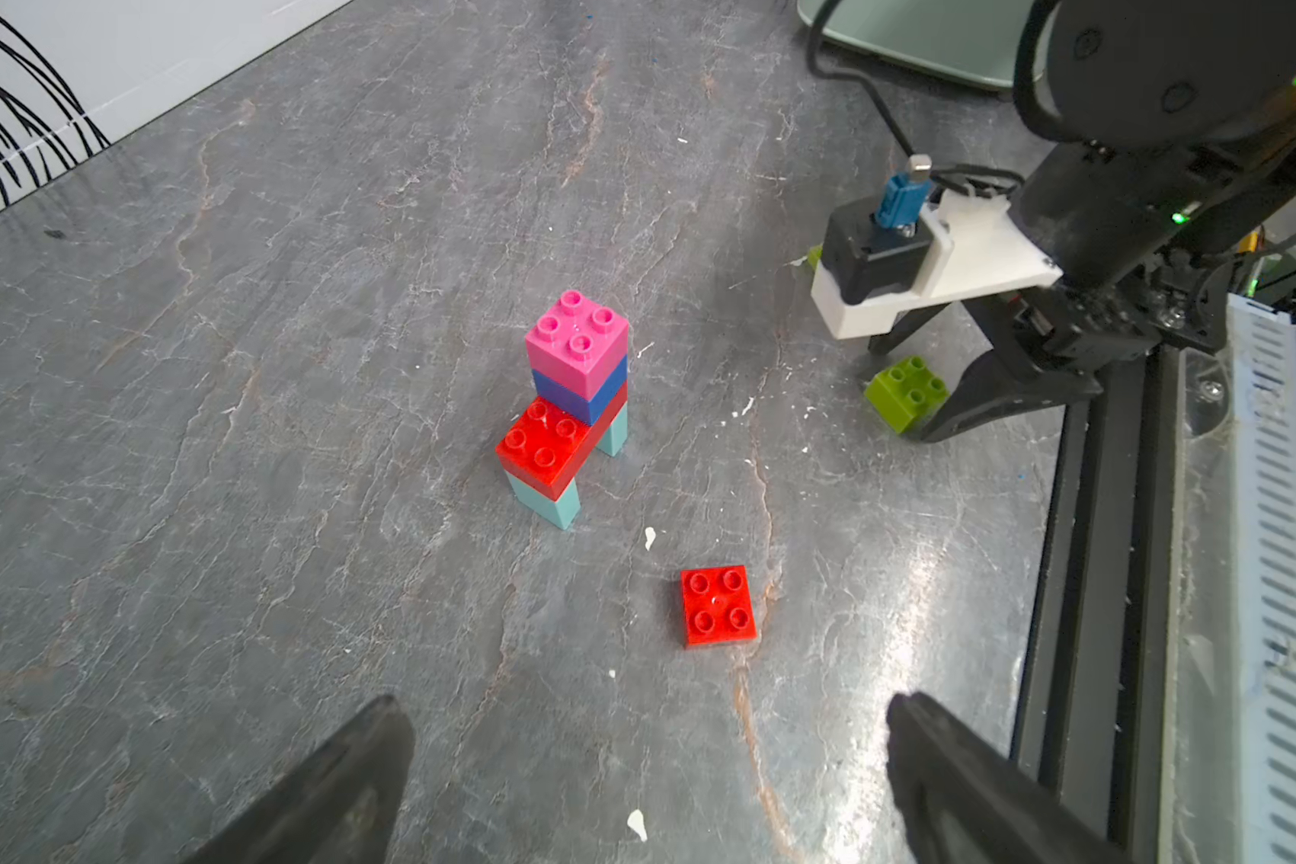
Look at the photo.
depth of the loose red lego brick at x=719, y=605
Options: 9.4 inches | 35.7 inches | 4.8 inches | 18.3 inches

9.4 inches

Find the true width of the lime green brick at x=906, y=392.
Options: 0.8 inches | 1.5 inches | 2.8 inches

1.5 inches

camera to the partly built giraffe distance pls
Options: 4.2 inches | 9.1 inches

9.1 inches

Based on this photo, what's the distance between the partly built giraffe at x=574, y=408 and the lime green brick at x=906, y=392?
Options: 14.4 inches | 7.7 inches

7.7 inches

